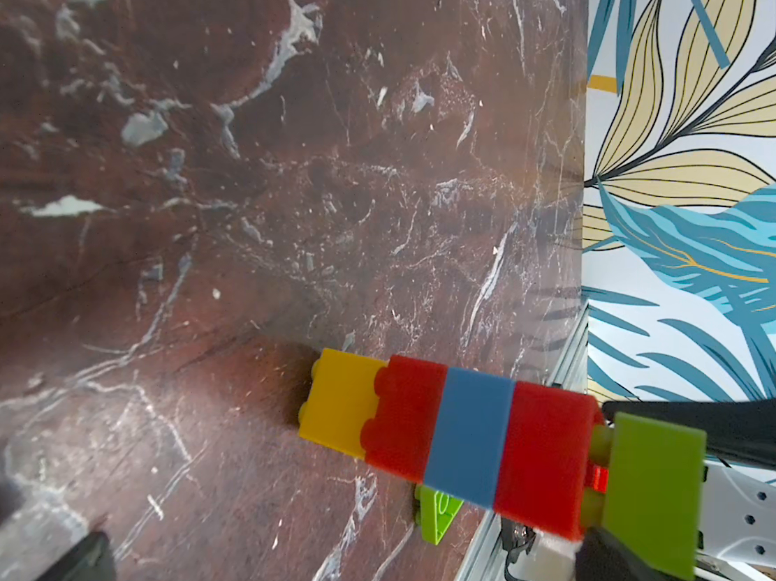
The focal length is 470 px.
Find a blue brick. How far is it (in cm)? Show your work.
Location: (465, 446)
Edge pixels: (434, 429), (503, 444)
Span in pixels = √((503 - 434)² + (444 - 429)²) = 71 px
True span ≈ 1.9 cm
Distance = focal length · true span / span in pixels = 470 · 1.9 / 71 = 12.6 cm
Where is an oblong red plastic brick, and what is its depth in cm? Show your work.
Location: (409, 381)
Edge pixels: (377, 411), (434, 425)
Span in pixels = √((434 - 377)² + (425 - 411)²) = 59 px
True span ≈ 1.9 cm
Distance = focal length · true span / span in pixels = 470 · 1.9 / 59 = 15.1 cm
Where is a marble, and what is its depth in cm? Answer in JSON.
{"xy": [158, 129], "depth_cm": 12.4}
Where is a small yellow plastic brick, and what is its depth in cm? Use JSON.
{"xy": [339, 408], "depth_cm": 16.5}
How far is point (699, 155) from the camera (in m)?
0.583
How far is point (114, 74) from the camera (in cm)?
11.3
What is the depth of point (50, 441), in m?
0.108
